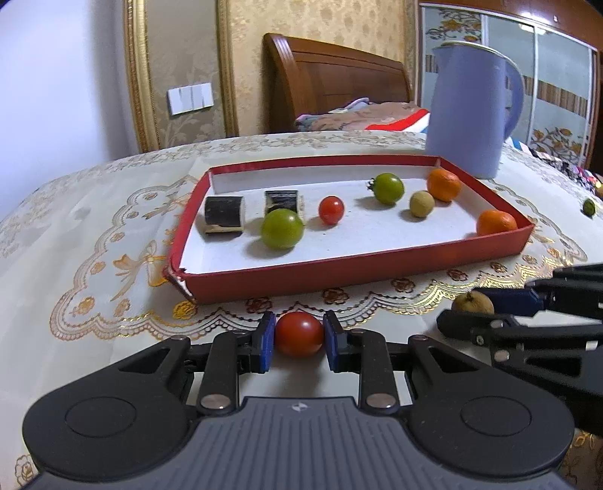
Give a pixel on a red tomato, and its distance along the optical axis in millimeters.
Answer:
(299, 333), 131 millimeters

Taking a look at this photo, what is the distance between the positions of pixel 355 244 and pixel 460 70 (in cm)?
36.3

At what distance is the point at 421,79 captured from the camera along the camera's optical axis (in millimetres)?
2846

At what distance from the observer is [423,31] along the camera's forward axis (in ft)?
8.317

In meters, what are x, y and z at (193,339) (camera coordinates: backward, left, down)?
(-0.166, 0.067, 0.057)

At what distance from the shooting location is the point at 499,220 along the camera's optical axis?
219 millimetres

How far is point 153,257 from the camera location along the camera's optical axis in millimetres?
230

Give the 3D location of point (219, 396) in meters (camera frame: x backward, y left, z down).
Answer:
(-0.062, 0.020, 0.036)

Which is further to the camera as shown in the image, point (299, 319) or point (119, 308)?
point (119, 308)

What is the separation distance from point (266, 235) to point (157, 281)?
97 millimetres

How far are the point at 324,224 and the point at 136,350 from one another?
0.644 ft

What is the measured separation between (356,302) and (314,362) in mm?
56

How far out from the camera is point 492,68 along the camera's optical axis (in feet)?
0.991

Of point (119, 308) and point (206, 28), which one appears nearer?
point (119, 308)

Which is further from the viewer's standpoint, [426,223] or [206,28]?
[206,28]

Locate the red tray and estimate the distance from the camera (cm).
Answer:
[339,268], 18.3 cm

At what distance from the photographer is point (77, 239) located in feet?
0.877

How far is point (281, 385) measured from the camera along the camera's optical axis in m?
0.141

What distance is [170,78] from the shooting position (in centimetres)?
72.4

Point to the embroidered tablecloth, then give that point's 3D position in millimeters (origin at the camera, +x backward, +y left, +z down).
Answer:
(94, 234), at (-275, 245, -20)
